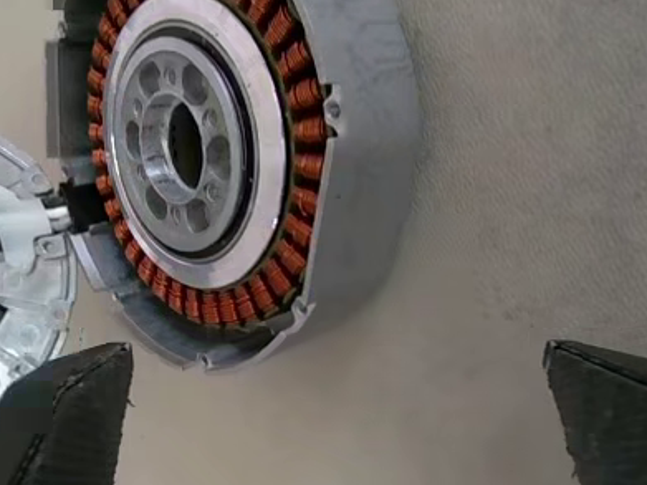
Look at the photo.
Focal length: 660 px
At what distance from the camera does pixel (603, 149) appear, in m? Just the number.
0.104
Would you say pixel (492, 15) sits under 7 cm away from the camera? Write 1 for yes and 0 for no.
0
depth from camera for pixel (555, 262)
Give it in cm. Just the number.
11.2
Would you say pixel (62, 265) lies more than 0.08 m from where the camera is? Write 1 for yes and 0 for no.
1
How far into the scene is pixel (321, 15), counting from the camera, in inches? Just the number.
4.0
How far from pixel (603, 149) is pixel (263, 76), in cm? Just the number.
5.5
